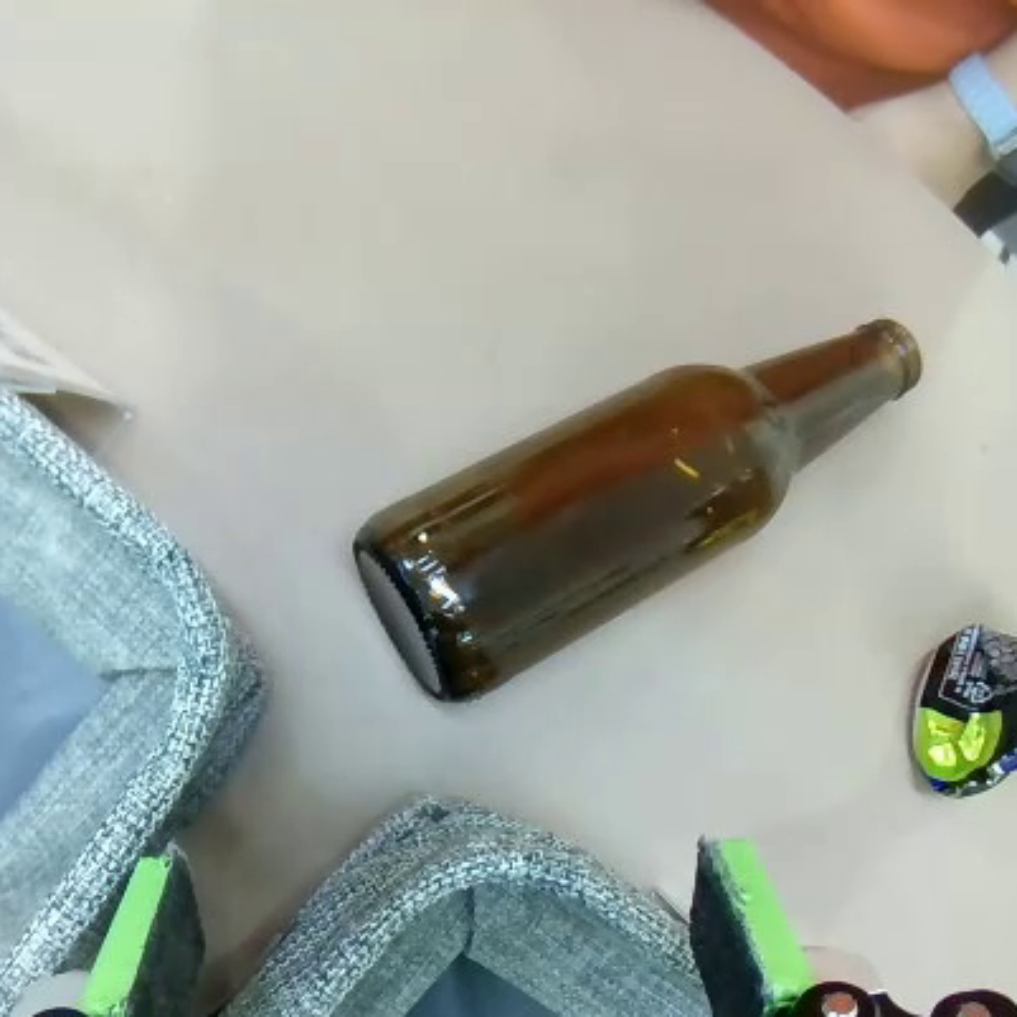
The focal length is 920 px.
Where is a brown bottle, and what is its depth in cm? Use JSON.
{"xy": [531, 546], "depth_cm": 22.2}
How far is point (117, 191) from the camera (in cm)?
27.0
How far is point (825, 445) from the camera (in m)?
0.261
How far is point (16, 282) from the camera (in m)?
0.261
